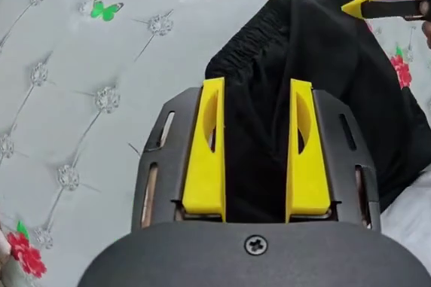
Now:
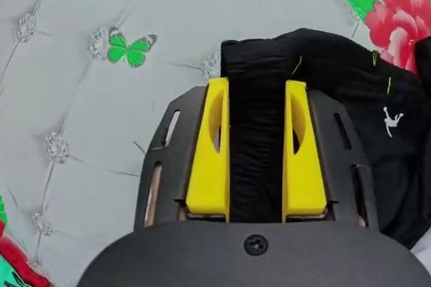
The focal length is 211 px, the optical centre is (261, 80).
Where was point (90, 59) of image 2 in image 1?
[79, 17]
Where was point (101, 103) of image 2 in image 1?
[79, 43]
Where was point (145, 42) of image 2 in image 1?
[116, 7]
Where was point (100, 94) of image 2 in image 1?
[80, 37]
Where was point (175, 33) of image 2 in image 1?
[136, 2]
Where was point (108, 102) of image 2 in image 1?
[84, 42]
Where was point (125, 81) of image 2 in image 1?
[98, 29]
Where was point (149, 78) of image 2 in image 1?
[114, 28]
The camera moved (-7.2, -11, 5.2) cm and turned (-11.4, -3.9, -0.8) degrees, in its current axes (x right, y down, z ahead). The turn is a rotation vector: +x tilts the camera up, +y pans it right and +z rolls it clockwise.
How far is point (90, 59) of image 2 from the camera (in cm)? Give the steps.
Same point in image 1: (79, 17)
Lens distortion: too large to triangulate
Estimated depth: about 15.0 cm
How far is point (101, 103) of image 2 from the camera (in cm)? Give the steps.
Same point in image 1: (79, 43)
Lens distortion: too large to triangulate
Estimated depth: about 15.2 cm
